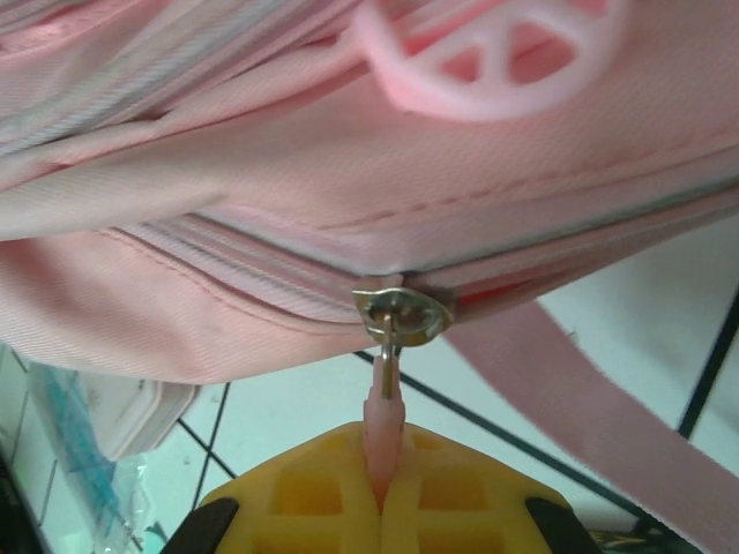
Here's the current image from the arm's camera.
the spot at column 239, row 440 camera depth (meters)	0.250
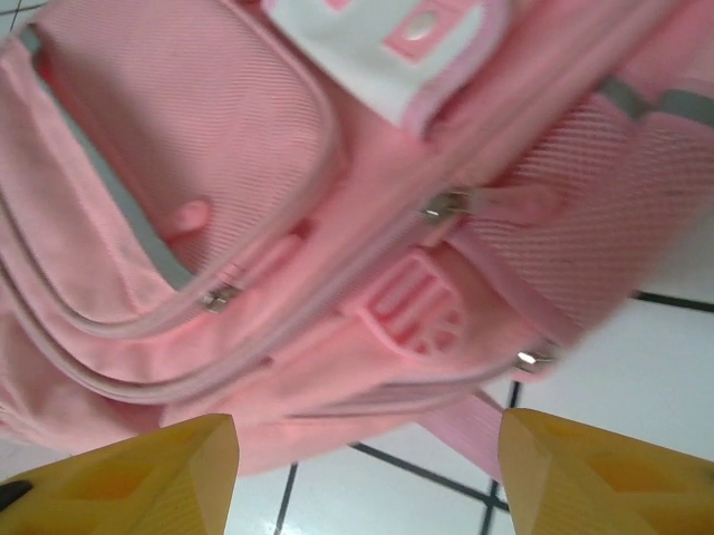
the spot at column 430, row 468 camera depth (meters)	0.203
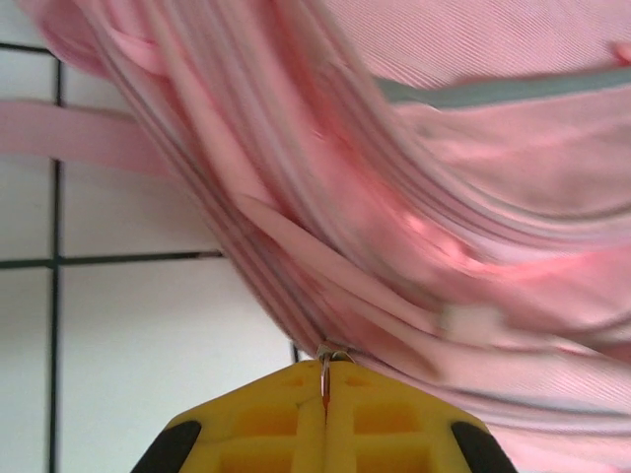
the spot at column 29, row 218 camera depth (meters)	0.160
